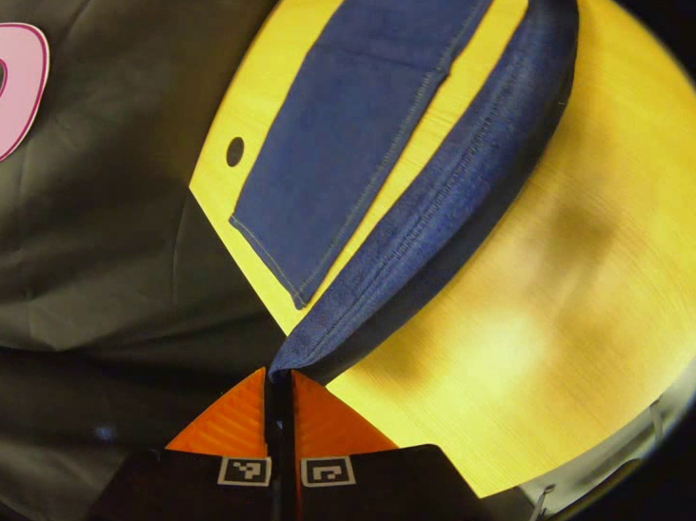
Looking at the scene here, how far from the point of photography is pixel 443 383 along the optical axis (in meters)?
0.233

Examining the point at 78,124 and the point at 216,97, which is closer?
the point at 78,124

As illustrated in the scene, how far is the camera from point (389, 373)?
0.874 feet

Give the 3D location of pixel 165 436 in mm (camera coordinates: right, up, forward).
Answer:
(-303, -371, 386)

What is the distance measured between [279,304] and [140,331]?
0.425m

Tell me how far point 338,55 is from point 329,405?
0.382 metres

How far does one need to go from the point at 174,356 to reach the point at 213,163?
472mm

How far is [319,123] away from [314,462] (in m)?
0.344

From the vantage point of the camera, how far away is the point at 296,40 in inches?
13.32

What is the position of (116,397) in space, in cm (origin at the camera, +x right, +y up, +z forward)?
(-41.6, -30.9, 39.6)

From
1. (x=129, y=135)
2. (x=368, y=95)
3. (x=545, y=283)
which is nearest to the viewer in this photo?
(x=545, y=283)

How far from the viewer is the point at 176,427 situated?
1.373 feet

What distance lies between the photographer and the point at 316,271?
12.74 inches

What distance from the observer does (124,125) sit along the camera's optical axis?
367mm

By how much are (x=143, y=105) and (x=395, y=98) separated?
43.0 centimetres

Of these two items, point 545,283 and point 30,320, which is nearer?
point 545,283

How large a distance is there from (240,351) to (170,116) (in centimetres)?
59.7

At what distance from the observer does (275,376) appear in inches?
5.49

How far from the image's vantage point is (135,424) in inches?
14.70

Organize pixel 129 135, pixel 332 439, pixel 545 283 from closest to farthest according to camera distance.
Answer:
pixel 332 439
pixel 545 283
pixel 129 135

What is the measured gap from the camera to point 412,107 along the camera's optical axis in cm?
24.1

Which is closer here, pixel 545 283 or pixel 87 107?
pixel 545 283

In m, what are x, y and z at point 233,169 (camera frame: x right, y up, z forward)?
(-0.178, 0.167, 0.442)
